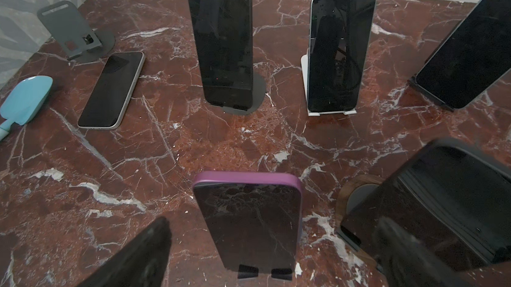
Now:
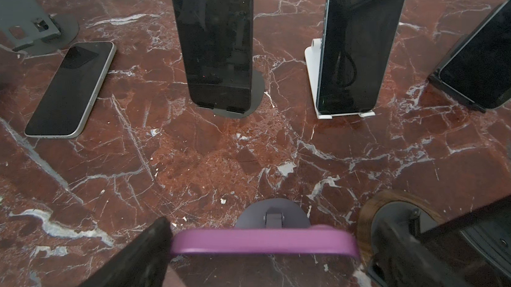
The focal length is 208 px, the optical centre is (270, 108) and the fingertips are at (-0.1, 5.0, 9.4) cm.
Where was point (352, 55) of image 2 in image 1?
[336, 64]
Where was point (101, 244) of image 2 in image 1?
[137, 209]
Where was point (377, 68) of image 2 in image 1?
[356, 74]
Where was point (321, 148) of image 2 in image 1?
[310, 140]
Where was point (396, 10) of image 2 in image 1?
[366, 29]
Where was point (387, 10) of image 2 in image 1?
[359, 29]
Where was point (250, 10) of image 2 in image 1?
[250, 30]
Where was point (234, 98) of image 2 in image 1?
[240, 99]
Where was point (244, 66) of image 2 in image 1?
[249, 71]
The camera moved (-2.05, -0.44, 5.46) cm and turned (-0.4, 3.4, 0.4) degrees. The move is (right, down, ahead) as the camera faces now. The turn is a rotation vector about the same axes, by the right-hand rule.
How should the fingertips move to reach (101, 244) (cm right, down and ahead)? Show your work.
Match in image 1: (137, 209)
Lens distortion: small
Corrected for the turn = (137, 209) rotated by (0.4, -3.4, -0.4) degrees = (120, 212)
Shift in y = 212 − 244 = -32 px
Pixels from centre = 212 − 108 = 104 px
Depth = (focal length × move down − pixels from centre × move ahead) / shift = (208 × (-0.44) − 104 × 5.46) / (-32) = (-91.52 − 567.84) / (-32) = -659.36 / (-32) = 20.6 cm
Right of the camera ≈ -16.8 cm
Down from the camera ≈ 12.6 cm
Offset = (right, down, depth) − fingertips = (-16.8, 12.6, 20.6) − (-0.1, 5.0, 9.4) = (-16.7, 7.6, 11.2) cm
Between the fingers? no
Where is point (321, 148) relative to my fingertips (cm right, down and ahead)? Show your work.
Match in image 1: (310, 140)
Lens distortion: small
Corrected for the turn = (310, 140) rotated by (0.4, -3.4, -0.4) degrees = (298, 138)
Shift in x = 298 − 321 = -23 px
Pixels from centre = 298 − 270 = 28 px
Depth = (focal length × move right − pixels from centre × move ahead) / shift = (208 × (-2.05) − 28 × 5.46) / (-23) = (-426.4 − 152.88) / (-23) = -579.28 / (-23) = 25.2 cm
Right of the camera ≈ 6.2 cm
Down from the camera ≈ 4.5 cm
Offset = (right, down, depth) − fingertips = (6.2, 4.5, 25.2) − (-0.1, 5.0, 9.4) = (6.3, -0.5, 15.8) cm
Between the fingers? no
